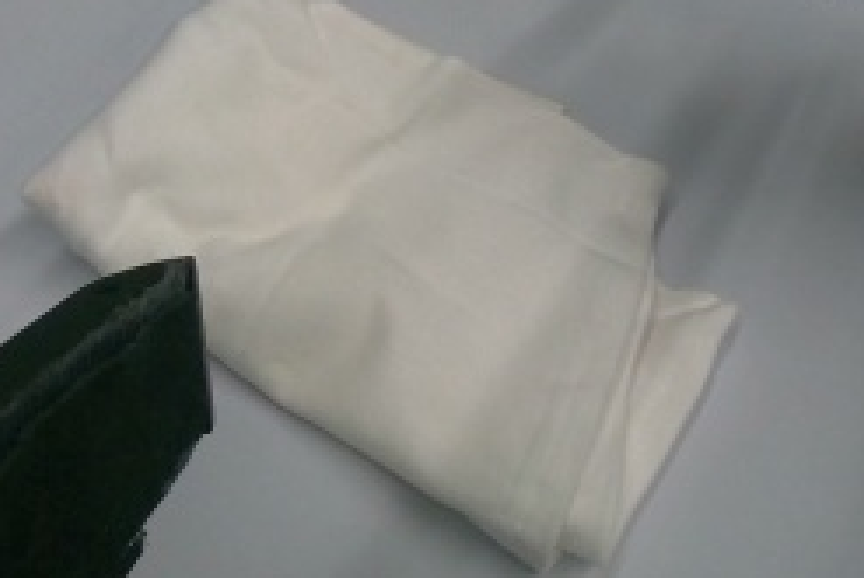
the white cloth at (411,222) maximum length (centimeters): 21
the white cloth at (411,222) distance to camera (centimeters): 26
